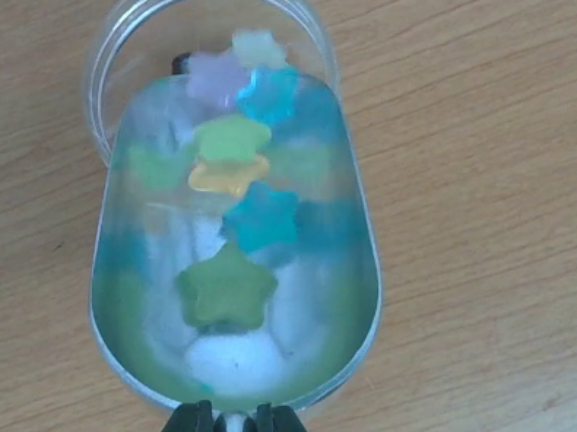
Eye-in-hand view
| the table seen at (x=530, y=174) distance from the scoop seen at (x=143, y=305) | 17 cm |
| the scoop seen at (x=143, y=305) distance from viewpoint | 12 cm |
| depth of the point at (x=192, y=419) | 8 cm |
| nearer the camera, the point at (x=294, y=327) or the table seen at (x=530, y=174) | the point at (x=294, y=327) |
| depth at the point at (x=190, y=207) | 13 cm |
